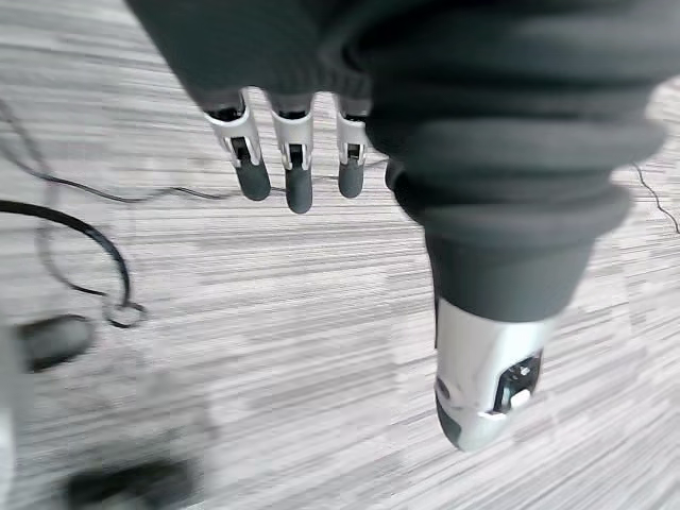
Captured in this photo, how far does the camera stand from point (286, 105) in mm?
136

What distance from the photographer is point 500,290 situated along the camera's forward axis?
63 millimetres

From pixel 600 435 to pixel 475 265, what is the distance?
1.371 meters

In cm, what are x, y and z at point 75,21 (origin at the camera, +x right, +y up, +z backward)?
(-45.5, 40.4, -52.9)

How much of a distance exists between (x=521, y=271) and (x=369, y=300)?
66.7 centimetres

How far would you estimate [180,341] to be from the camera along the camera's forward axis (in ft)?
1.796

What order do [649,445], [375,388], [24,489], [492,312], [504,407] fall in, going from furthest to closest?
[649,445] > [375,388] > [24,489] > [504,407] > [492,312]

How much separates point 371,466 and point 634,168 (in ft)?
5.109

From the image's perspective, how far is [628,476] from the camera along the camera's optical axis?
1.081 metres

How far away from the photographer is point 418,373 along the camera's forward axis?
75.6 cm

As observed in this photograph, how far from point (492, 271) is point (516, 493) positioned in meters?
1.079

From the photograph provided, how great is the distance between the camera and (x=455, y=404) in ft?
0.302

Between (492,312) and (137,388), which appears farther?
(137,388)

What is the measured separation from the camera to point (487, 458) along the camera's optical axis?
0.819 meters

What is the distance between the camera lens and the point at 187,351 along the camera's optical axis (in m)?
0.551

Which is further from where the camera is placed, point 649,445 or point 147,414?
point 649,445

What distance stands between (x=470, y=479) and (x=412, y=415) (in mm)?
243

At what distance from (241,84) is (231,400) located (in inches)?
23.77

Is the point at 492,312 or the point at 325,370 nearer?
the point at 492,312

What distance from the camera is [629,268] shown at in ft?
4.023

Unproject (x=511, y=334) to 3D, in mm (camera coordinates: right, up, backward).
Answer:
(36, -16, -71)

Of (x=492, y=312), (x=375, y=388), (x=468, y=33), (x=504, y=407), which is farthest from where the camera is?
(x=375, y=388)

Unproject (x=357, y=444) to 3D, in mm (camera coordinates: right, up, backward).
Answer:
(20, -381, -677)
